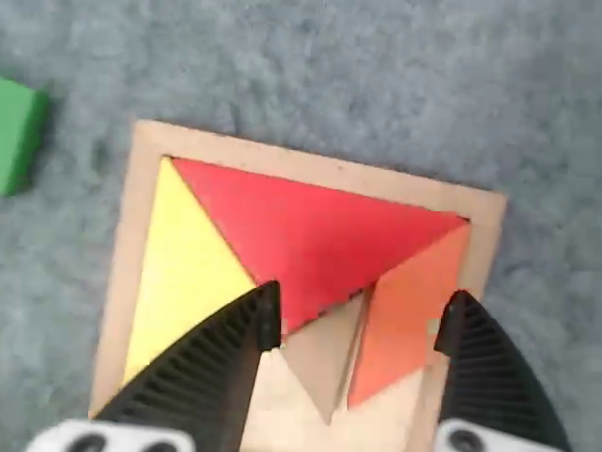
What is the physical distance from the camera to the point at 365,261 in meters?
0.140

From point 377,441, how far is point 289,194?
97 mm

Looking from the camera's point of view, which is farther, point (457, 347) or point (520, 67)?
point (520, 67)

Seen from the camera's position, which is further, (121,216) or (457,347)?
(121,216)

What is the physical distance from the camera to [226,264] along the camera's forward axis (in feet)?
0.469

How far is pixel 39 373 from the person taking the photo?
0.160 m

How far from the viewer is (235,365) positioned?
0.096 m

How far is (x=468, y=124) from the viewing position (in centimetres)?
14.3

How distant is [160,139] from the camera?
13.9 cm

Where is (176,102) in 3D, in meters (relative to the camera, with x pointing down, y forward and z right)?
(-0.042, 0.147, -0.042)

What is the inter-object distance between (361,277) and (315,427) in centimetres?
5.9

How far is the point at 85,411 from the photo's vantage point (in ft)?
0.527

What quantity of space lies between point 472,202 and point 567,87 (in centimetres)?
5.1

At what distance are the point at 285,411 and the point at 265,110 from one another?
0.105 meters

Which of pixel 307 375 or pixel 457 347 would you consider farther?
pixel 307 375

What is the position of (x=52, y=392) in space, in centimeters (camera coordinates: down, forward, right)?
(6.1, 16.1, -9.1)

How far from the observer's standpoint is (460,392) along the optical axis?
0.085 m

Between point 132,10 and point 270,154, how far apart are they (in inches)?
2.64

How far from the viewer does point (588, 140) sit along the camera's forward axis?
143 mm

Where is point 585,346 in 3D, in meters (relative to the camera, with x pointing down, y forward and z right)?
(0.043, 0.151, 0.101)

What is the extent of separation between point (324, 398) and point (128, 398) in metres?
0.085
